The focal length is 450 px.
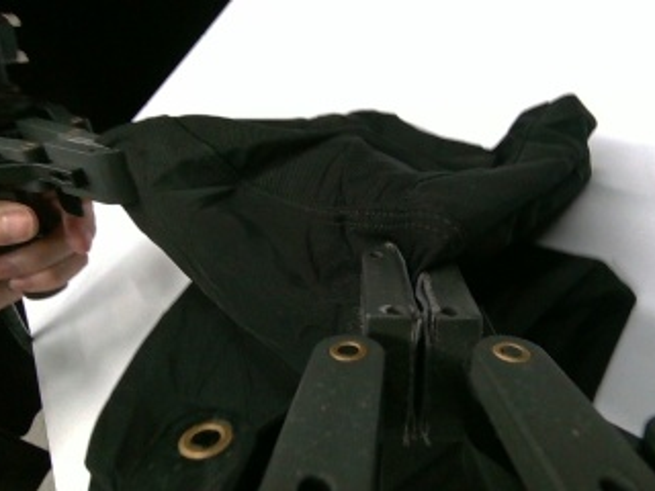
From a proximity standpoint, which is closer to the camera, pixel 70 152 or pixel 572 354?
pixel 572 354

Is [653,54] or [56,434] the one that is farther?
[56,434]

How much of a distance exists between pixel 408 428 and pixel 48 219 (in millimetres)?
241

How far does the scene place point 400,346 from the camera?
79mm

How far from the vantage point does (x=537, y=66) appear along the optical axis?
8.40 inches

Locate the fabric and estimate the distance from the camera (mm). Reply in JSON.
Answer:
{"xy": [334, 193], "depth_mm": 154}

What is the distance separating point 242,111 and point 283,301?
0.285 metres

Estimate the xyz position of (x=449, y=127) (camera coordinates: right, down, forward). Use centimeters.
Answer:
(6.4, -6.2, 22.9)

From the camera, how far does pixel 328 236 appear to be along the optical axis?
15.1 centimetres

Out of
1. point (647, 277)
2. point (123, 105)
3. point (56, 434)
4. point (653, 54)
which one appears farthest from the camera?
point (123, 105)

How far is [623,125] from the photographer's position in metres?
0.168

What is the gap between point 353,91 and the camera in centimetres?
30.7

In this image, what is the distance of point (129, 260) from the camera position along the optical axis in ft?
1.253

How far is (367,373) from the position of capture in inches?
2.54

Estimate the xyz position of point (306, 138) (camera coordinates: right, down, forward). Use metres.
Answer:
(-0.008, -0.041, 0.169)

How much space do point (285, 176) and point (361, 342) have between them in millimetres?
106

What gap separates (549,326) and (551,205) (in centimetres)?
4.7

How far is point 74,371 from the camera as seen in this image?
341mm
